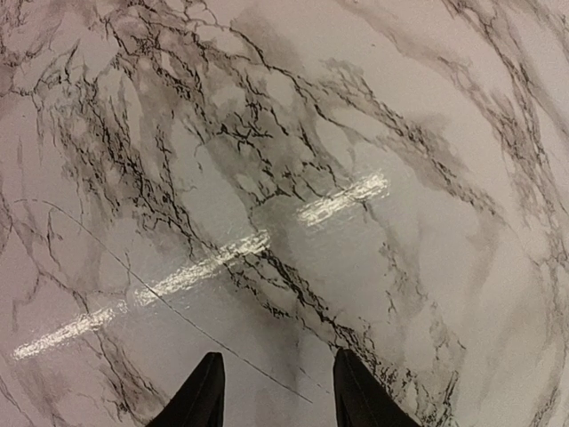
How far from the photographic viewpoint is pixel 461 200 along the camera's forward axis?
13.9 centimetres

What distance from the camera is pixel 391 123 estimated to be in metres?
0.14

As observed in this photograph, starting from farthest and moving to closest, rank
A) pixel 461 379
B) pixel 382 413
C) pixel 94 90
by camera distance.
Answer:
pixel 94 90
pixel 461 379
pixel 382 413

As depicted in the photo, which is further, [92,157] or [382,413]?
[92,157]

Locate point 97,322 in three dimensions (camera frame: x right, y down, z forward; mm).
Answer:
(-97, 60, 139)

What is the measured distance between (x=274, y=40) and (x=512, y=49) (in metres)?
0.16

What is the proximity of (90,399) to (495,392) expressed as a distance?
0.24m

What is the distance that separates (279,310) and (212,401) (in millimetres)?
65

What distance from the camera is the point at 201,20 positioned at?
15.2 centimetres

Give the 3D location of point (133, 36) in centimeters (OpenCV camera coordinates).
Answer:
(-8.8, -10.7, 15.3)

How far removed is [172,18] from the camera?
0.502 feet

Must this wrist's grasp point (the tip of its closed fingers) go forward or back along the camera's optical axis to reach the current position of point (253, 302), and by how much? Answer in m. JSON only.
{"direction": "forward", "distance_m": 0.045}

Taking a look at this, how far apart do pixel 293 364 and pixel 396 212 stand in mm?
88

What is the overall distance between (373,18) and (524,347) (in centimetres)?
21.6

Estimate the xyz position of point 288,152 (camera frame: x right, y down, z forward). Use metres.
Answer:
(0.005, -0.028, 0.143)

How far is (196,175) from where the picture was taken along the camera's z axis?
0.472ft

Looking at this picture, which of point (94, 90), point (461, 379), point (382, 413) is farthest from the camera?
point (94, 90)

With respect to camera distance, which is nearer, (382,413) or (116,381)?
(382,413)

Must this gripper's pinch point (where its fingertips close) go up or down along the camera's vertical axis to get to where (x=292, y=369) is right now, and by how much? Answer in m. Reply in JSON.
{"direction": "down", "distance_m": 0.024}

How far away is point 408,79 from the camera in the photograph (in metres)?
0.14

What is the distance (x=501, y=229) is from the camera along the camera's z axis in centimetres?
13.7

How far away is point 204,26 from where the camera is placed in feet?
0.50

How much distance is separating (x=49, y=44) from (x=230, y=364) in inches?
9.53

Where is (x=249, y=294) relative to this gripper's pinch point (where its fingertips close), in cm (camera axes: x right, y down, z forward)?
(-1.4, -1.4, 4.5)

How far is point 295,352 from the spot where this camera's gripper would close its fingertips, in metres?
0.04

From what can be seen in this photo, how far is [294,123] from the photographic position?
0.14 m
